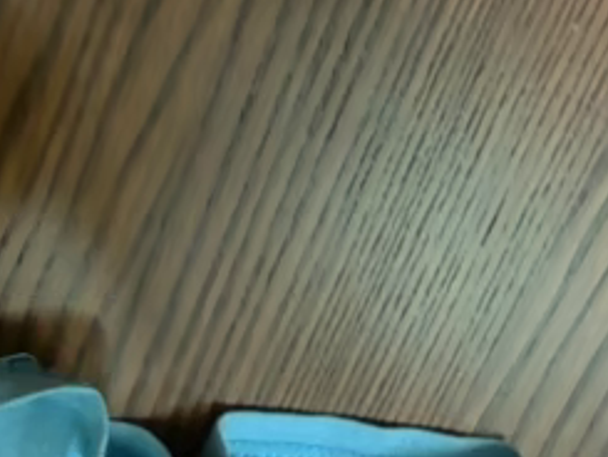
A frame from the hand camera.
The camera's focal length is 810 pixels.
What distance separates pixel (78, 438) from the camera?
Around 16.4 centimetres.
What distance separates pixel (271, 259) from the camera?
Around 17.1 centimetres.
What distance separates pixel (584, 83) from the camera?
Around 17.8 centimetres.
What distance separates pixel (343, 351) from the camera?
Around 18.5 centimetres.
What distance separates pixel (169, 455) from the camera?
Around 17.6 centimetres.
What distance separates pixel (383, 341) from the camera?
Around 18.7 centimetres.
